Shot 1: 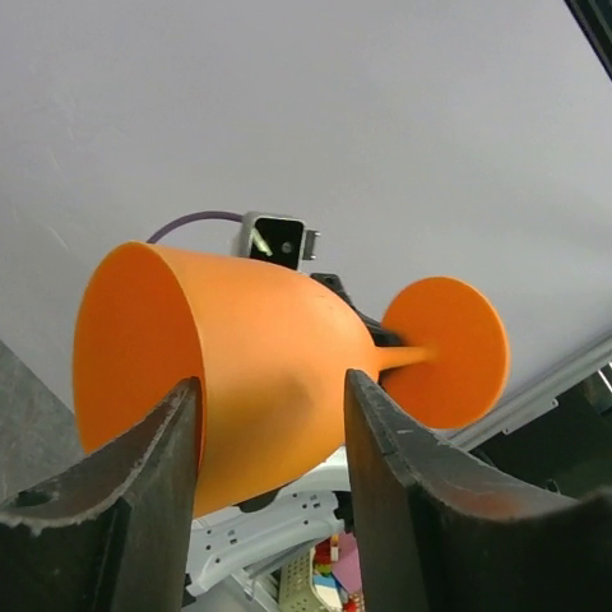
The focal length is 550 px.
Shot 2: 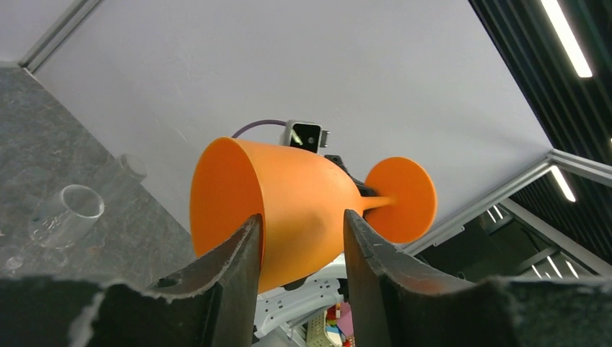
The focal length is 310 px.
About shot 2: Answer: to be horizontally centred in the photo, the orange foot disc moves left.
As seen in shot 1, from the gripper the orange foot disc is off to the right.
